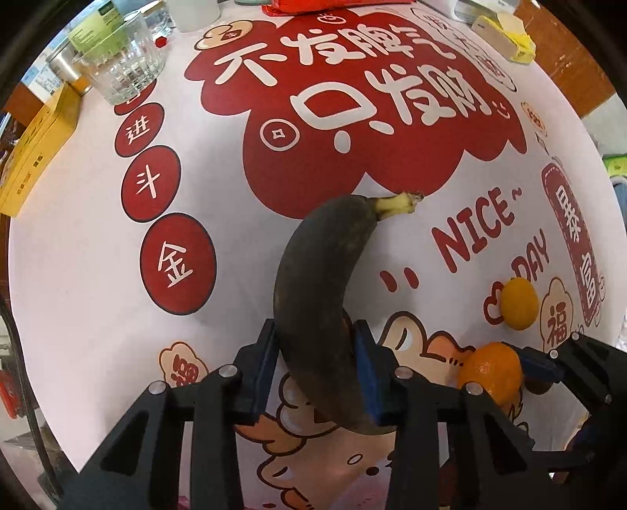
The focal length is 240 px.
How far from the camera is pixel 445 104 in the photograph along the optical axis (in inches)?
6.16

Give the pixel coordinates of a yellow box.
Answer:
[35,148]

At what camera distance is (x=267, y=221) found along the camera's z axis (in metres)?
0.14

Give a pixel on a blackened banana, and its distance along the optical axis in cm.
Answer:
(314, 282), 10.5 cm

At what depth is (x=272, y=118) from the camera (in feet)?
0.48

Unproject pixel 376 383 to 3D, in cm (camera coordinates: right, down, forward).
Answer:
(2.2, 4.0, 7.4)

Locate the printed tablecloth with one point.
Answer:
(78,275)

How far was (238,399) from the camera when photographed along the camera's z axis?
68 mm

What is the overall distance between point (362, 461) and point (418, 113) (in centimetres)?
26.0

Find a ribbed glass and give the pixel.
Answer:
[122,66]

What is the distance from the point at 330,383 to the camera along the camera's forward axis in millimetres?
101

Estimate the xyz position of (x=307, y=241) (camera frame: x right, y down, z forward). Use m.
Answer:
(-0.002, -0.011, 0.110)

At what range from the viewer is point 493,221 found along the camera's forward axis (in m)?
0.14

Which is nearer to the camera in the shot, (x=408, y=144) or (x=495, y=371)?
(x=495, y=371)

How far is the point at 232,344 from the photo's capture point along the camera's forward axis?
0.13 meters

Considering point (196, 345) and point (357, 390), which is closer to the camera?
point (357, 390)

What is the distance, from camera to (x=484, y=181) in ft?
0.48

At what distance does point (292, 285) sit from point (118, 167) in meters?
0.18

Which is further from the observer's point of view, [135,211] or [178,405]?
[135,211]

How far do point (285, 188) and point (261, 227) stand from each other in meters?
0.03

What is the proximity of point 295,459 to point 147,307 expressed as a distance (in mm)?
136
